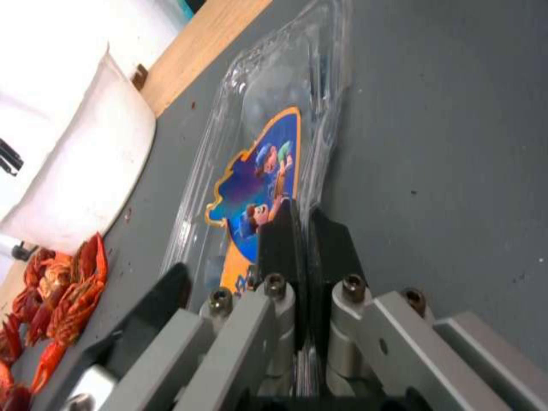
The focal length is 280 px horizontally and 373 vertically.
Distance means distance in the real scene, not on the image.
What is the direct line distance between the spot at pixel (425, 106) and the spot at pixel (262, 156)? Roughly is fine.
9 centimetres

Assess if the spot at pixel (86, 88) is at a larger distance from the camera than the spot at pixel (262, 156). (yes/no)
yes

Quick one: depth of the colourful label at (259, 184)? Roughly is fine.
17 centimetres

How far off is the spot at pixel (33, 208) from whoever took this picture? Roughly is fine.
28 centimetres

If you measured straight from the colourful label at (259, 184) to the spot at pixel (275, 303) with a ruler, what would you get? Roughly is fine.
9 centimetres

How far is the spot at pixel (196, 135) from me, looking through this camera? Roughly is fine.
29 centimetres

